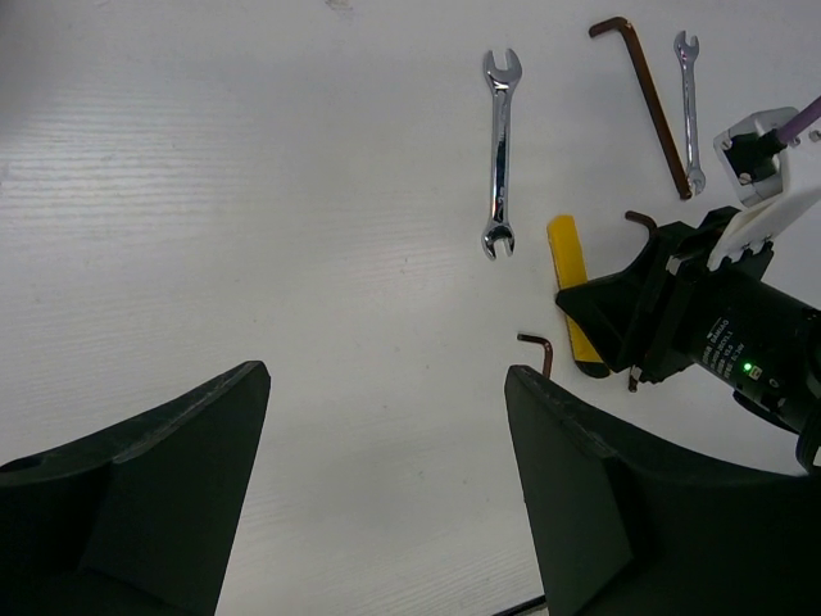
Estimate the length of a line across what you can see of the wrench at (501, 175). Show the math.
Actual size ≈ 12.2 cm
Opposite edges: (501, 240), (502, 70)
Apparent size = √((502 - 501)² + (240 - 70)²) = 170 px
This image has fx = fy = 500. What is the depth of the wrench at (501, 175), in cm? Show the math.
Depth = focal length · actual size / apparent size = 500 · 12.2 / 170 = 35.9 cm
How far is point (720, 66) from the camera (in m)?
0.435
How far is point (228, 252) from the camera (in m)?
0.296
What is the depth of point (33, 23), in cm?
25.9
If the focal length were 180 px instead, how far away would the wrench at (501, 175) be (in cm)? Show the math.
Depth = focal length · actual size / apparent size = 180 · 12.2 / 170 = 12.9 cm
